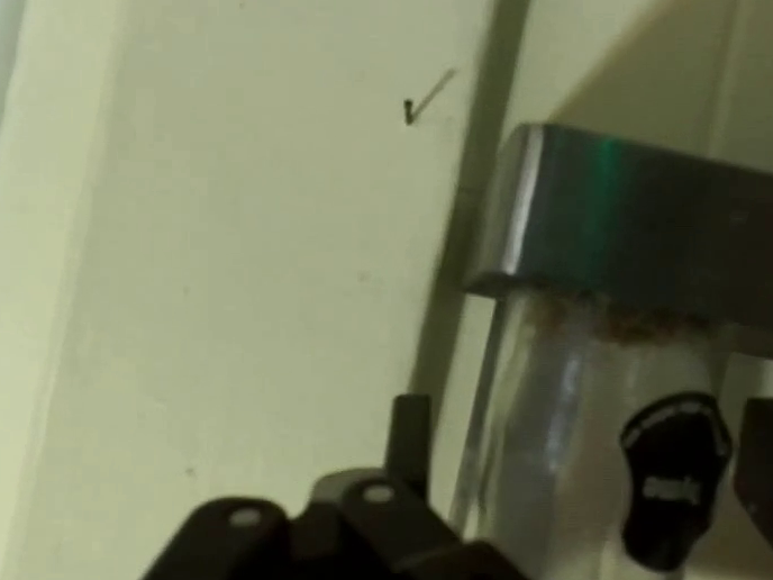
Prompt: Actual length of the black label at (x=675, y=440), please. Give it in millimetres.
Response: Around 31 mm

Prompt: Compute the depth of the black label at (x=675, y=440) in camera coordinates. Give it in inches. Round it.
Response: Around 6 in

